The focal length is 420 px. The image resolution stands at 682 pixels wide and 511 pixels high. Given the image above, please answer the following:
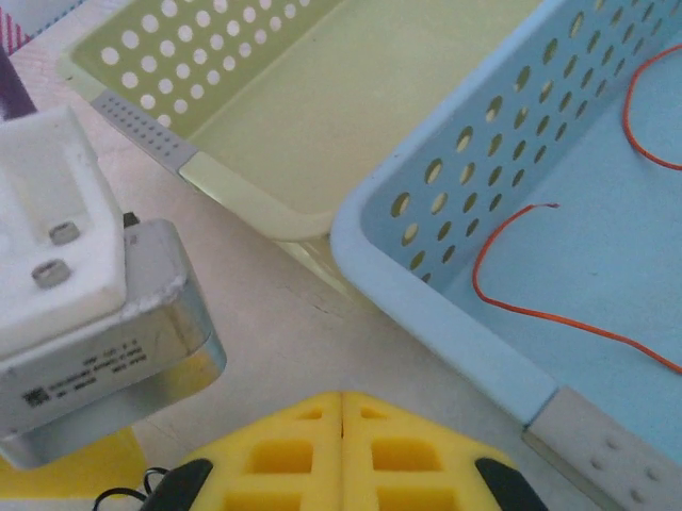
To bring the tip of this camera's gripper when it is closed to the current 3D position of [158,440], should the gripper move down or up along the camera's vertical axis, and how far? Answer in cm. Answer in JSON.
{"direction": "down", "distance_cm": 4.6}

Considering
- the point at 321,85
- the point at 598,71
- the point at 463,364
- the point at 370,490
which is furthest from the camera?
the point at 321,85

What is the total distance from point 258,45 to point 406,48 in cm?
10.2

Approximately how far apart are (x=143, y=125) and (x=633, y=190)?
20.3 centimetres

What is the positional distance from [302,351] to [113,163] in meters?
0.215

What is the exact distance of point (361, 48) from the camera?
0.282m

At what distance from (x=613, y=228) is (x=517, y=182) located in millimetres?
43

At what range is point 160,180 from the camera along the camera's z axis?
27.5 centimetres

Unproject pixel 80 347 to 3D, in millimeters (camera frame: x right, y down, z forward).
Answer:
(-45, 16, 73)

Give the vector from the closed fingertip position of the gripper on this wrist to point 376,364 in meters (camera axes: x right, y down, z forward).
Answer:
(0.015, 0.010, 0.081)

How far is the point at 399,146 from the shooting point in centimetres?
11.6

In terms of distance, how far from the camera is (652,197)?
173mm

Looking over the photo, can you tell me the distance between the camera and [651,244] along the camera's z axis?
0.536 feet

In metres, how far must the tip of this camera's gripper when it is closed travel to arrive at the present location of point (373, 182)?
0.059

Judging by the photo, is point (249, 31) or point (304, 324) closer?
point (304, 324)

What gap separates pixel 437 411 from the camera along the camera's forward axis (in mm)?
158

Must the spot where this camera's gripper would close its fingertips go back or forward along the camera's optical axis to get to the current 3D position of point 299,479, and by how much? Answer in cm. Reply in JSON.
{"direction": "back", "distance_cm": 3.3}

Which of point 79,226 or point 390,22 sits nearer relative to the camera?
point 79,226

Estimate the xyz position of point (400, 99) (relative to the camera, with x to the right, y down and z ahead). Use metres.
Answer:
(0.038, -0.093, 0.247)

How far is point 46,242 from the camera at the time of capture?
8.2cm

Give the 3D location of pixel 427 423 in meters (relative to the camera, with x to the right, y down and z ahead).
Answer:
(0.016, 0.030, 0.074)

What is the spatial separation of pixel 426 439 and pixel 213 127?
26.5 cm

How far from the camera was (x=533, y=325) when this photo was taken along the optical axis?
0.160 meters

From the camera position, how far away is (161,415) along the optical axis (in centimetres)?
19.1

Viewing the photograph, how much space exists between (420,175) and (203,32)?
0.687ft

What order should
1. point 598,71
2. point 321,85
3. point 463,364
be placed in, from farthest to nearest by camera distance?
point 321,85
point 598,71
point 463,364

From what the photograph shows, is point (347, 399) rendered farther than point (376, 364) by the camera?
No
